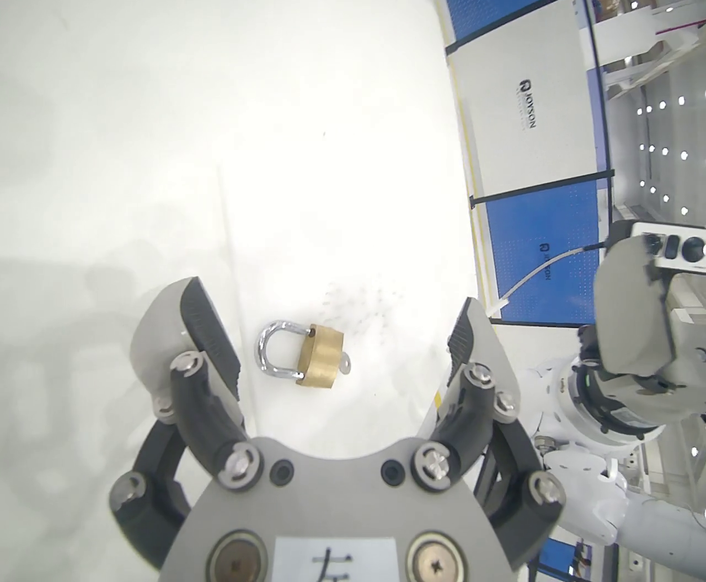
Q: Would you say pixel 386,120 or pixel 567,223 is farther from the camera?
A: Pixel 567,223.
Q: Does pixel 249,224 or pixel 588,219 sit farther from the camera?
A: Pixel 588,219.
Q: Guess how far pixel 213,241 is from the lens.
A: 5.9 in.
Q: Please report the distance between the lens and pixel 63,413.
A: 4.0 in.
Q: How far is it from pixel 63,413 over to pixel 386,120?
A: 13.7 in.
Q: Based on this photo, what's the distance between pixel 567,223 and pixel 469,128?
A: 49.3 in.
